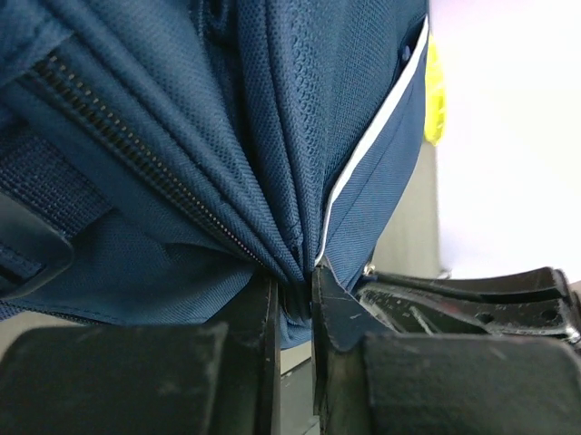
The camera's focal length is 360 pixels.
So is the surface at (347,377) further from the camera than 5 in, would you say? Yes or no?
No.
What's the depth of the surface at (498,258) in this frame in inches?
About 28.3 in from the camera.
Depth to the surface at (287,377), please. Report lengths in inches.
Close to 12.5 in.
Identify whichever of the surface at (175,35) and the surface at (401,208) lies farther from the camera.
It's the surface at (401,208).
